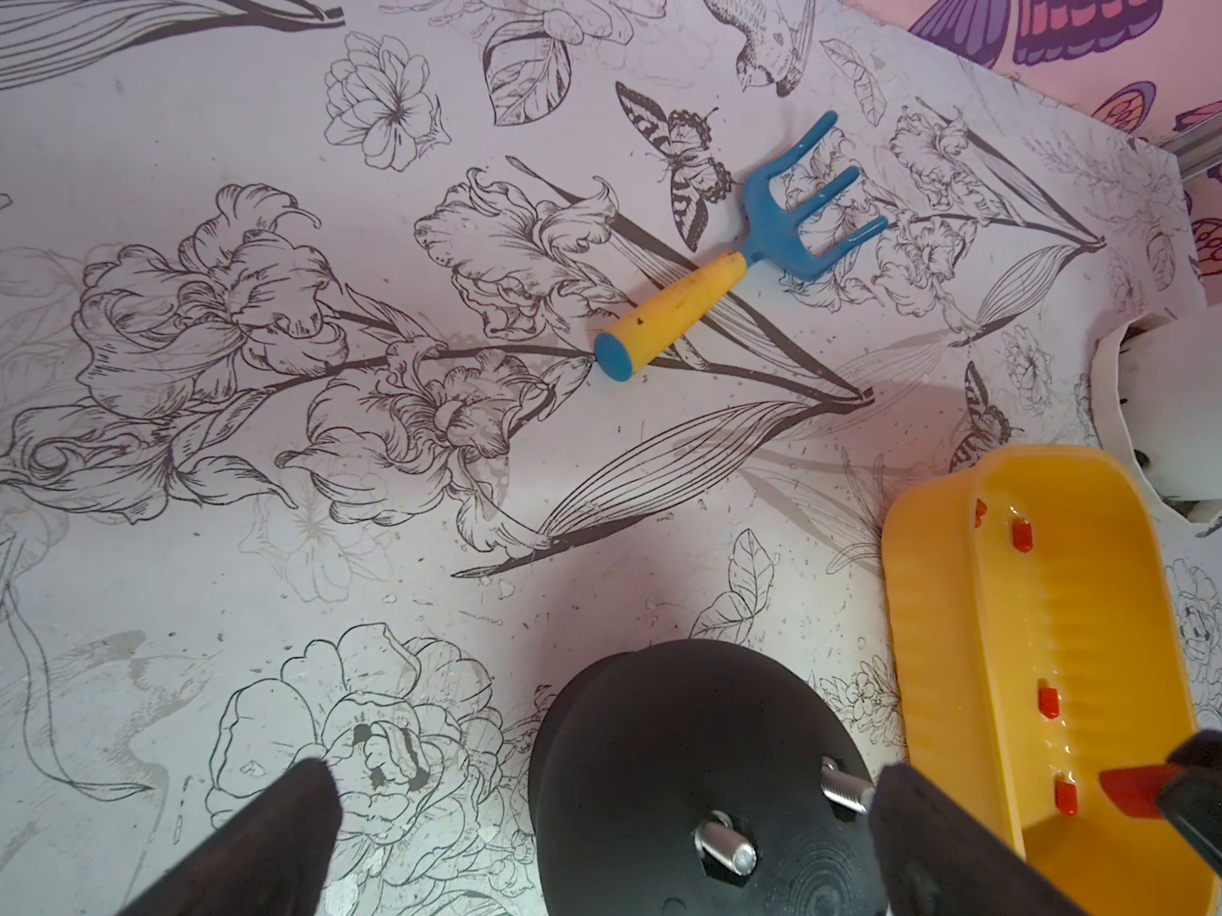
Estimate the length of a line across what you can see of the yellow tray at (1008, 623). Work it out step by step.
Real span ≈ 16.7 cm
Edge pixels: (907, 736), (1188, 691)
Span in the image = sqrt((1188 - 907)^2 + (736 - 691)^2) = 285 px
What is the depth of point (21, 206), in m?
0.200
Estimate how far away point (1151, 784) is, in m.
0.119
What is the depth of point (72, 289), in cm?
20.2
